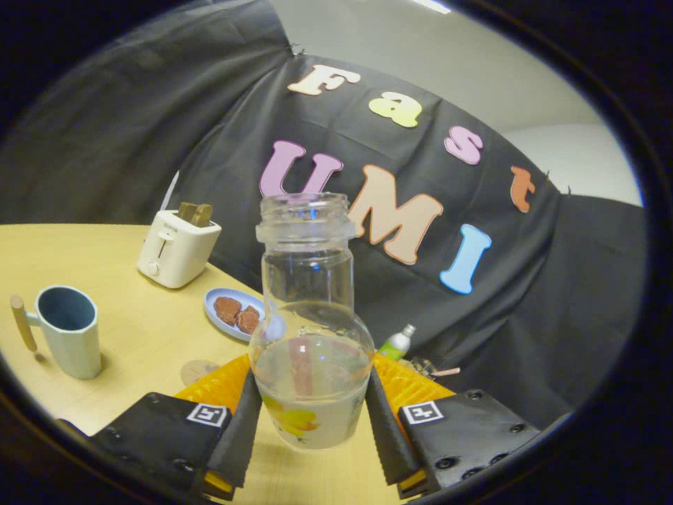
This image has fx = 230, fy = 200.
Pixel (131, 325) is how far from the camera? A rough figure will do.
About 9 inches
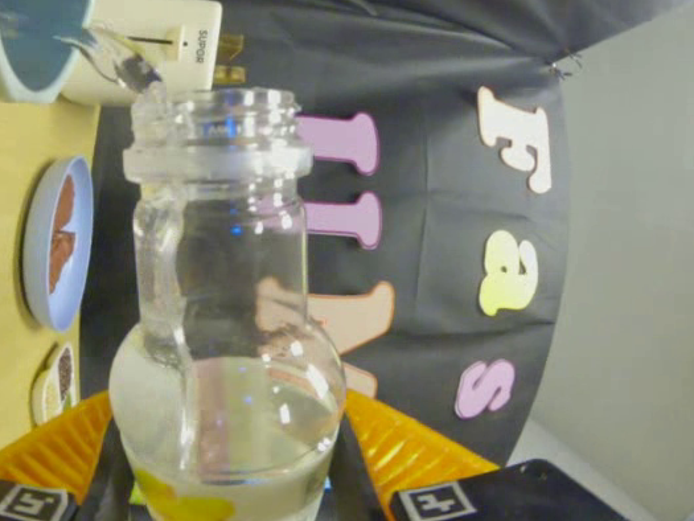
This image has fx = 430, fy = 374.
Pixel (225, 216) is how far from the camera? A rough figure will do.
About 3 inches
